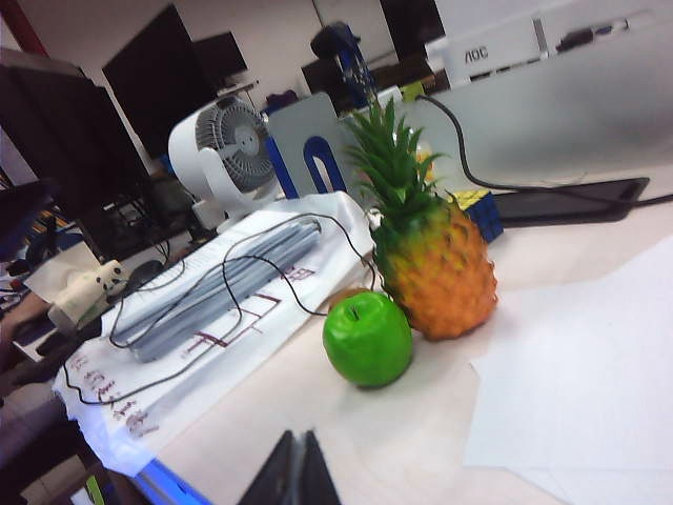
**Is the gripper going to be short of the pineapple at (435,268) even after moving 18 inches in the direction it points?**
no

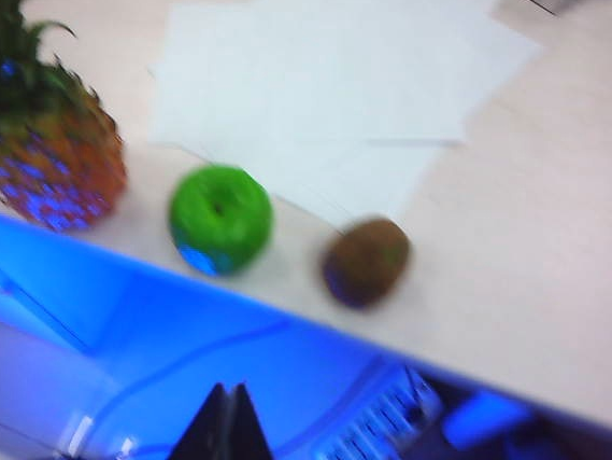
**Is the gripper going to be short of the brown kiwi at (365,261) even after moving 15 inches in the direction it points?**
no

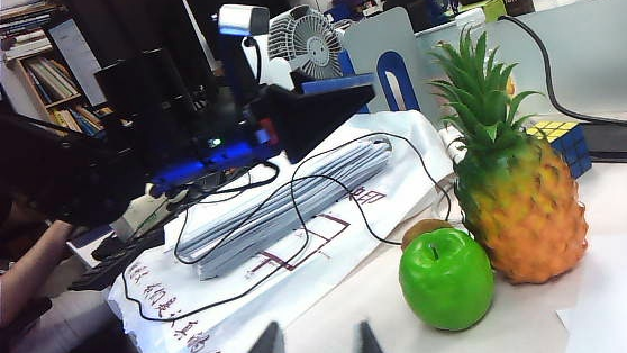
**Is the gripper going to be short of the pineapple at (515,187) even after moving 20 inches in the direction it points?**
no

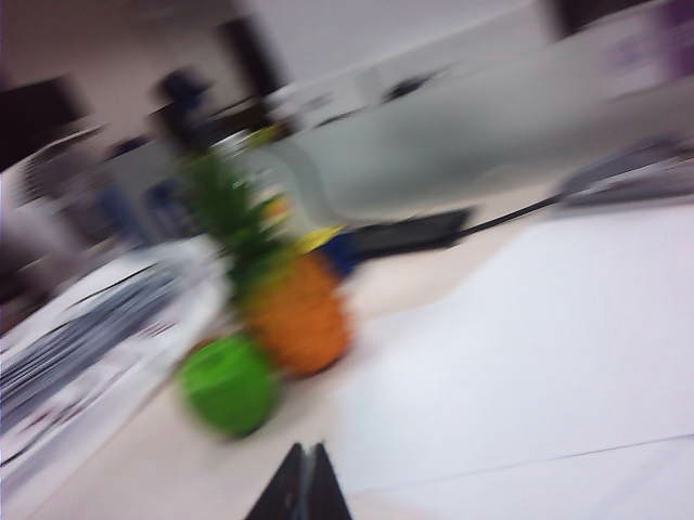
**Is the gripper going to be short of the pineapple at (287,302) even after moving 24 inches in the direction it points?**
no

